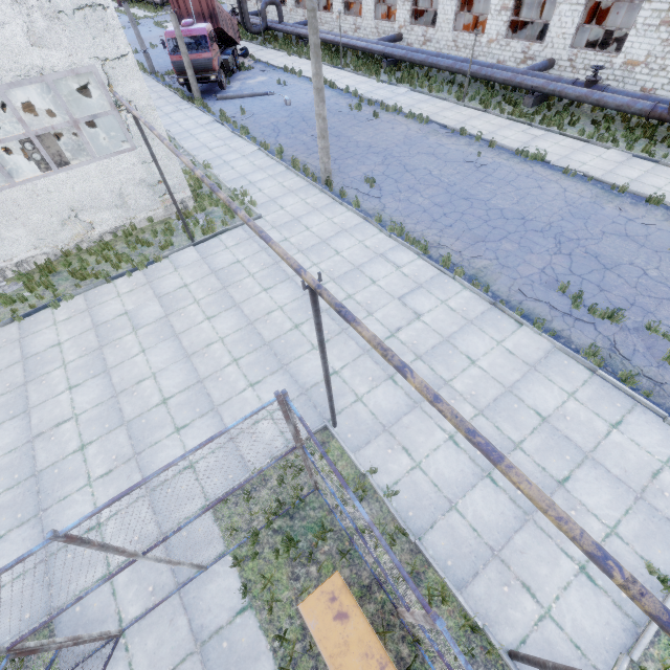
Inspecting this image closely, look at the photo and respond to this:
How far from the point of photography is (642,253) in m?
10.9

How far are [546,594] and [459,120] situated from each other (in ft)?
69.5

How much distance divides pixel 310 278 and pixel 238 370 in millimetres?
5526

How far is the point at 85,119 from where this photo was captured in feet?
36.2

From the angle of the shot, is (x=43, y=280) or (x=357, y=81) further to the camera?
(x=357, y=81)

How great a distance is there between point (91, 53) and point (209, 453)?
12.4 metres

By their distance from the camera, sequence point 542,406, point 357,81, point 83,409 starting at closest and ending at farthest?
1. point 542,406
2. point 83,409
3. point 357,81

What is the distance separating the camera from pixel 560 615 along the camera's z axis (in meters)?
5.54

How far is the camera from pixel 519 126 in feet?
58.2

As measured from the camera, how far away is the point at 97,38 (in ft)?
33.0

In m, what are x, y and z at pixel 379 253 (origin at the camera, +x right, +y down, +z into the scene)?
(1.57, -2.86, 11.80)

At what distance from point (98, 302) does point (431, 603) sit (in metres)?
12.4

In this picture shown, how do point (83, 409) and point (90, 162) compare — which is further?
point (90, 162)

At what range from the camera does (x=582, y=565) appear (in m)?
5.92

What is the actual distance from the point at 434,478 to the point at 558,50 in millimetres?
26892

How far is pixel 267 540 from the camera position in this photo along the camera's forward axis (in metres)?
6.50

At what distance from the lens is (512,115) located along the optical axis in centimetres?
1859

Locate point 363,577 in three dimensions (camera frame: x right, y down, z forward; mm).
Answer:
(518, 4363, 6031)

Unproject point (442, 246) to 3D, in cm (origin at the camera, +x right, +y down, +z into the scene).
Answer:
(379, -312, 1182)

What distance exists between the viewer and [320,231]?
507 inches

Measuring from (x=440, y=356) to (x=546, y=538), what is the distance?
4.34m

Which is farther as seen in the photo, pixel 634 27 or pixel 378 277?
pixel 634 27

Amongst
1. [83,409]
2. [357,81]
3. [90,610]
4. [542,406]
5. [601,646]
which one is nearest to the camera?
[601,646]
